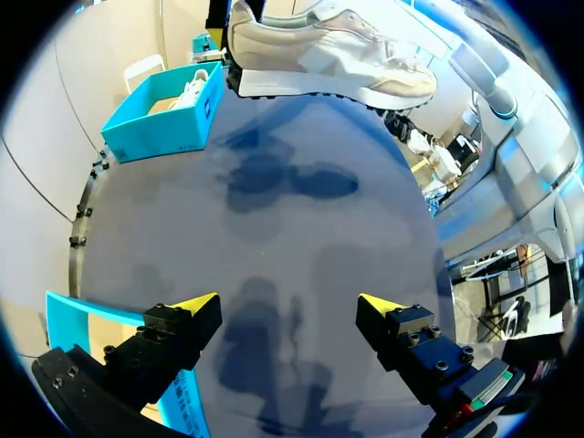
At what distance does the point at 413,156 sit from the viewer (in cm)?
188.5

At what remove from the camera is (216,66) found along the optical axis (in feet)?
1.46

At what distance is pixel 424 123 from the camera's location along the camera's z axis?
1977 mm

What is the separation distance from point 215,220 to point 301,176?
0.22 meters

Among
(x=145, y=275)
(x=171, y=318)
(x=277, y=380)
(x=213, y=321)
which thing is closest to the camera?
(x=171, y=318)

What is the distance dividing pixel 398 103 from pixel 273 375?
44.9 cm

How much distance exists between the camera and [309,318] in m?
0.32

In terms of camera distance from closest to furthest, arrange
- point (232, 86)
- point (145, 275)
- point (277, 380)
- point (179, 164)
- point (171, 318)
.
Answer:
point (171, 318) < point (232, 86) < point (277, 380) < point (145, 275) < point (179, 164)

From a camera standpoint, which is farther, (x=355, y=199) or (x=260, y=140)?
(x=260, y=140)

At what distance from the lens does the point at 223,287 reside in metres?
0.32

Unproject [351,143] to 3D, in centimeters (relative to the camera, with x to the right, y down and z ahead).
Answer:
(19.2, -24.8, 54.3)

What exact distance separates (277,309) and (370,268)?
209 millimetres

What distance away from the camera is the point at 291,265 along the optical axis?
1.167 feet

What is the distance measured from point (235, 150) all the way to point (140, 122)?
0.885ft

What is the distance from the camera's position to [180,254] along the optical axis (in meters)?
0.33

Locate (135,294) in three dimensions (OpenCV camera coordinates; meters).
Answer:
(-0.309, 0.141, 0.275)

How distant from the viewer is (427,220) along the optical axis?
18.15 inches

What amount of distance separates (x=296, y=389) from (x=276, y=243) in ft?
0.95

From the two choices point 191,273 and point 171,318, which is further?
point 191,273

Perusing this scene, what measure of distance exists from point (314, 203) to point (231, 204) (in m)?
0.18

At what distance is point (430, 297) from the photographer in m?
0.36

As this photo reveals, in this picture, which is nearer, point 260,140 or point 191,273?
point 191,273

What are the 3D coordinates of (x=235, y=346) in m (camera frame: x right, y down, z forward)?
(-0.093, 0.212, 0.276)
